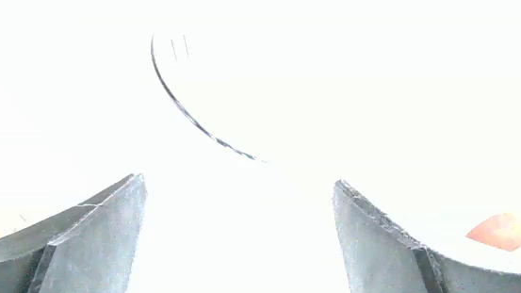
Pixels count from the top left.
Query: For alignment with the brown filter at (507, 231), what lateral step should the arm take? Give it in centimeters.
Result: Should be 16.9 cm to the right.
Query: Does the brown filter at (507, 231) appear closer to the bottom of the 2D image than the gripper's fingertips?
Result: Yes.
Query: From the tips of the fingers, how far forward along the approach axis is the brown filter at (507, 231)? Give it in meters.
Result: The brown filter at (507, 231) is 0.022 m ahead.
